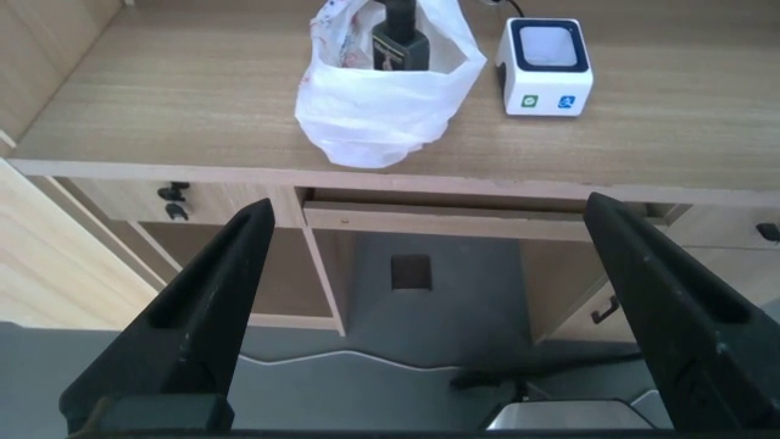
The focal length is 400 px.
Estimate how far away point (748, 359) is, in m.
0.072
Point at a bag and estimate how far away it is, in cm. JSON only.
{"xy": [372, 111], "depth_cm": 38.6}
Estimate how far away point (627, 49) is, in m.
0.582
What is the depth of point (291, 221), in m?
0.558
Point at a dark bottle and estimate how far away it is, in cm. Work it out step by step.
Pixel: (402, 46)
Edges: (373, 35), (423, 35)
Span in the image = 423 − 373 = 50 px
Real span ≈ 5.3 cm
Distance from the camera = focal length × real span ÷ span in the image = 400 × 5.3 ÷ 50 = 42.4 cm
